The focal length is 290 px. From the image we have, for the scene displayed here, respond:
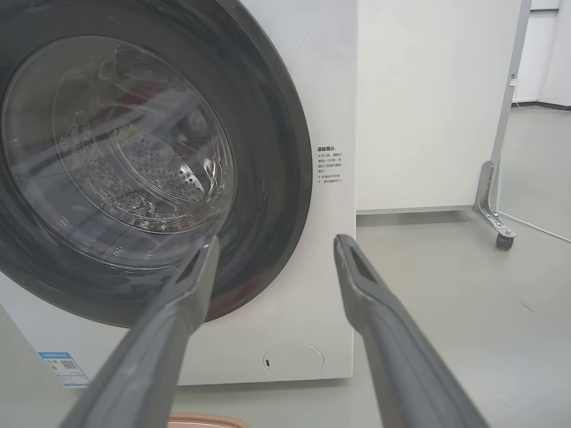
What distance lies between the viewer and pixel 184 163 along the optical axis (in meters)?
0.438

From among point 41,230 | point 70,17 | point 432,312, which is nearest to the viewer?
point 70,17

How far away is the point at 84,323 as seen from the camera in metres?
0.484

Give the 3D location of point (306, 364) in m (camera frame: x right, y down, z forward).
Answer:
(0.040, 0.287, 0.539)

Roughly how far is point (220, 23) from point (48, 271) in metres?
0.422

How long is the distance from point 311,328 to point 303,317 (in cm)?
3.1

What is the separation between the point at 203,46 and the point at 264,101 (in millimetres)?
83

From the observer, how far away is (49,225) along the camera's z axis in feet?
1.411

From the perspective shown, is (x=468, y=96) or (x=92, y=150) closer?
(x=92, y=150)

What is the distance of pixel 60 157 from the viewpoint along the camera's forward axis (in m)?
0.427

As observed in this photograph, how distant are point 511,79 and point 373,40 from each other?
44.7 cm

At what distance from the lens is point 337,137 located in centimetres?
37.1

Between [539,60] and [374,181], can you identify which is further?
[539,60]

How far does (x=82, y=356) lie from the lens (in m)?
0.522

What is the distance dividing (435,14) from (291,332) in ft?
3.044

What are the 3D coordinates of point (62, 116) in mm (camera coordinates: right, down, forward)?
(-302, -133, 400)

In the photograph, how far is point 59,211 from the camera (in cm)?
43.7

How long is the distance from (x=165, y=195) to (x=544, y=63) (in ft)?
11.083

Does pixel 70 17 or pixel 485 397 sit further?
pixel 485 397

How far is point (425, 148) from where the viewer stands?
99.6 cm

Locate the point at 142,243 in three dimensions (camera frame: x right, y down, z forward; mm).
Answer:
(-222, 46, 452)

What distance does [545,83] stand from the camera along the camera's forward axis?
2521 mm

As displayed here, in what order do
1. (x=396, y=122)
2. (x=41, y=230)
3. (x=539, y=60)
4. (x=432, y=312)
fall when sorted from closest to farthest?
(x=41, y=230)
(x=432, y=312)
(x=396, y=122)
(x=539, y=60)
